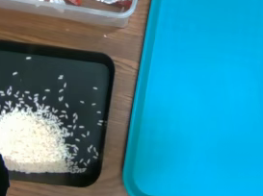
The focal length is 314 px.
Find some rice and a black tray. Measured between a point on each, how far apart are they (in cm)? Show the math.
Rice: at (21, 140), depth ≈ 45.9 cm
Black tray: at (79, 79), depth ≈ 48.2 cm
Difference across the image ≈ 11.9 cm
Depth difference = 48.2 - 45.9 = 2.3 cm
Total distance = √(difference across the image² + depth difference²) = √(11.9² + 2.3²) = 12.1 cm
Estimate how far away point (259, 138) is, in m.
0.49
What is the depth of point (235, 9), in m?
0.52
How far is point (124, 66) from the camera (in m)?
0.49
